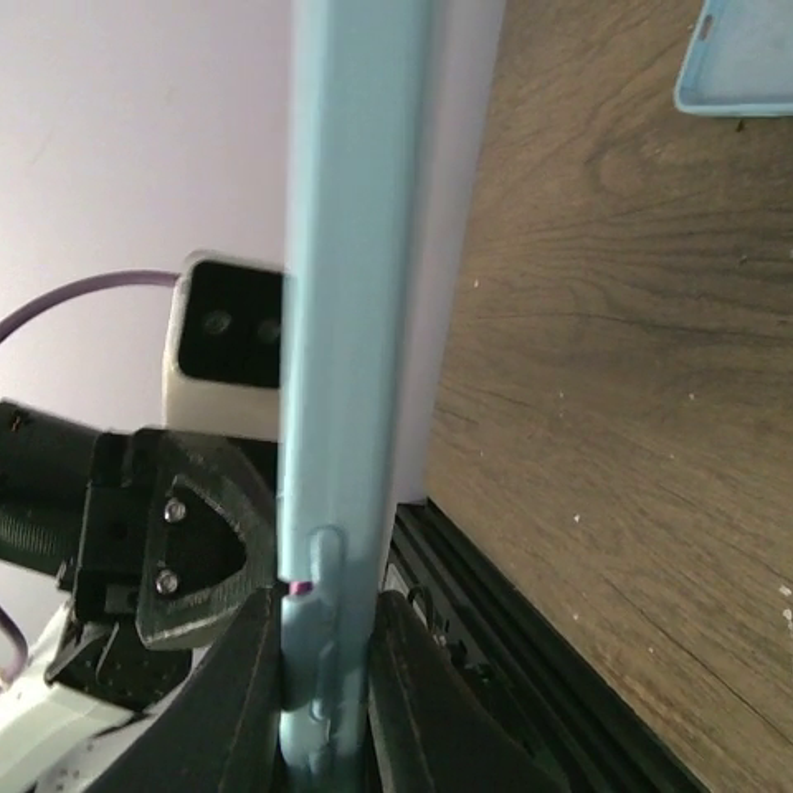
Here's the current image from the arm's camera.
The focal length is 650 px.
Prompt: If this photo were printed on thin paper and viewed from the printed side, on which side would the light blue case at pixel (764,56) be: right or left?
Response: right

Prompt: In an unaltered print of this photo, which half, left or right, should you tell a friend to check for the part of the light blue case at pixel (764,56)?
Response: right

